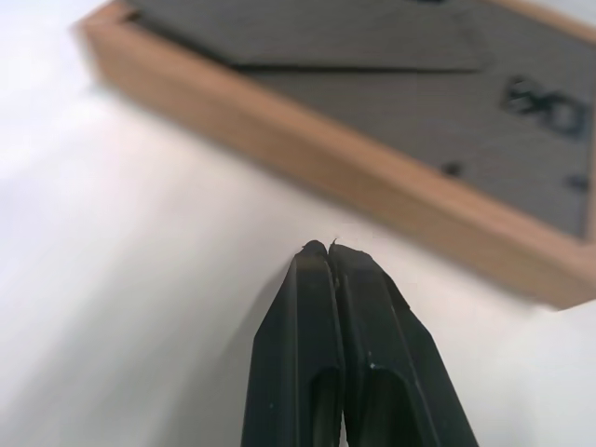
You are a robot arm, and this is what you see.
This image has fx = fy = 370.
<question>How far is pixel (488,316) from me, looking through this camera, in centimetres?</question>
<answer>Pixel (488,316) sits about 10.7 centimetres away.</answer>
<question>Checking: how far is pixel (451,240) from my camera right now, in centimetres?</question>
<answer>Maybe 10.1 centimetres.</answer>
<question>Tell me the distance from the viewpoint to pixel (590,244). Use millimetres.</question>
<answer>94 millimetres.</answer>
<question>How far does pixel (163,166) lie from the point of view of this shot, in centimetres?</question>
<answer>11.0 centimetres.</answer>
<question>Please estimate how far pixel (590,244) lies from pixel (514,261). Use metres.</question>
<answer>I get 0.019 metres.</answer>
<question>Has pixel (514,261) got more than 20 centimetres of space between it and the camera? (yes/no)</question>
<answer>no</answer>
